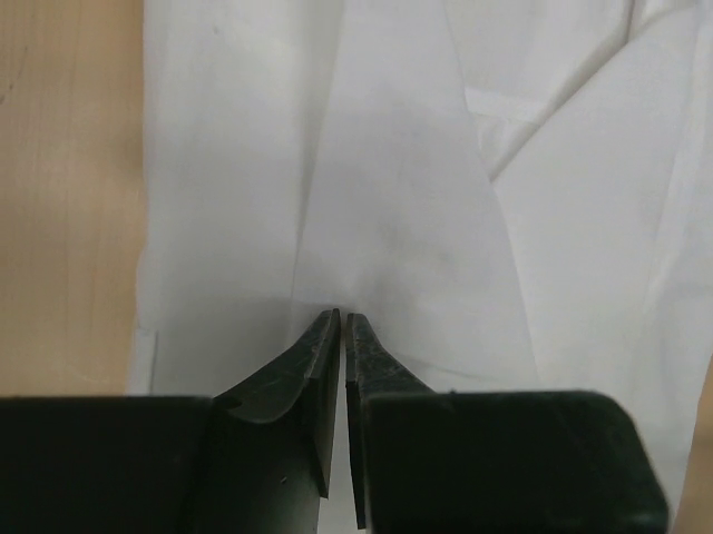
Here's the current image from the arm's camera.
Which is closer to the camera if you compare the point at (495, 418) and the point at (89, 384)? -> the point at (495, 418)
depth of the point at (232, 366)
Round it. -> Looks like 15 cm.
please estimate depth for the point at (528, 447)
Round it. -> Depth: 3 cm.
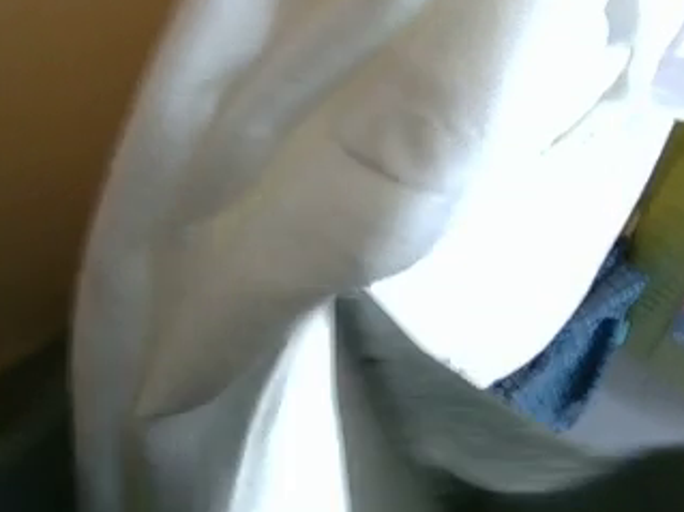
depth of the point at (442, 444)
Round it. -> Looks like 8 cm.
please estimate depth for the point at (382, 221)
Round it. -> Depth: 11 cm.
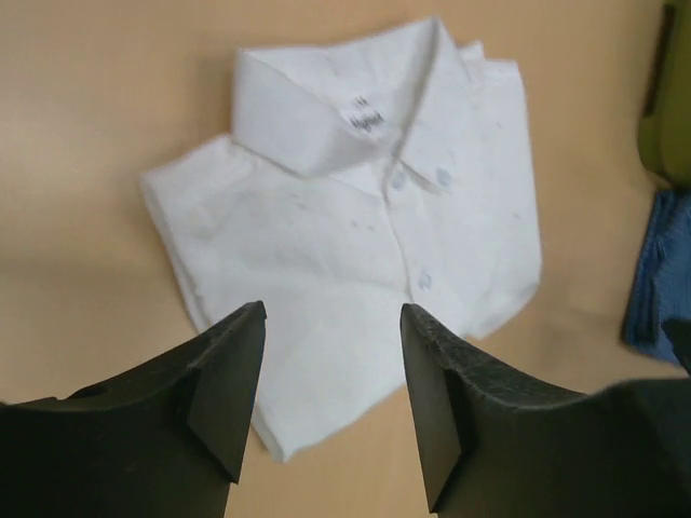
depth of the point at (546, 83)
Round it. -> Looks like 38 cm.
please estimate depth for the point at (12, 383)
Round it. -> Depth: 19 cm.
